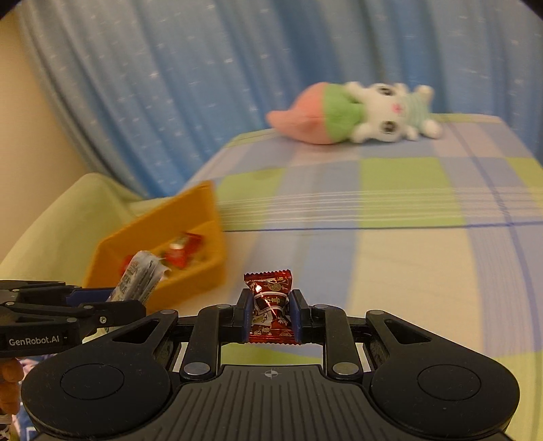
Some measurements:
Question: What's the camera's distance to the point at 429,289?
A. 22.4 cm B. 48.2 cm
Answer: A. 22.4 cm

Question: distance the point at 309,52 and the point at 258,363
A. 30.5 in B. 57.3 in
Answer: A. 30.5 in

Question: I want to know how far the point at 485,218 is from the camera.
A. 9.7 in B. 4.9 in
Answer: A. 9.7 in

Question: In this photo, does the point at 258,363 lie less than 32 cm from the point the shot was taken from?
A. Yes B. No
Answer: A. Yes

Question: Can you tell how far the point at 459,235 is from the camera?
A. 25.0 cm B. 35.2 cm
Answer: A. 25.0 cm

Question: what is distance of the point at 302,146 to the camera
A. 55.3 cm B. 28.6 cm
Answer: A. 55.3 cm

